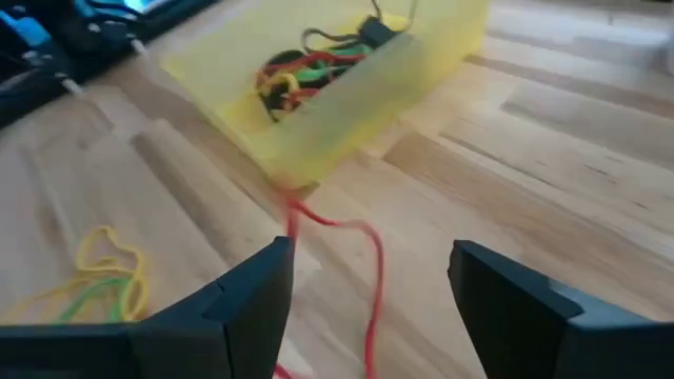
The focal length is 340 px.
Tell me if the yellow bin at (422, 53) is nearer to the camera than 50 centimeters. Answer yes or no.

yes

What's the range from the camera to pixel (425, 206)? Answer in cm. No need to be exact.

about 22 centimeters

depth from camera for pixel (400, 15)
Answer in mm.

about 382 millimeters

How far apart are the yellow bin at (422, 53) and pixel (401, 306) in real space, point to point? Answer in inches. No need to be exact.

about 7 inches

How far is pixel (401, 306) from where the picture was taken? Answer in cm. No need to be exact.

about 19 centimeters

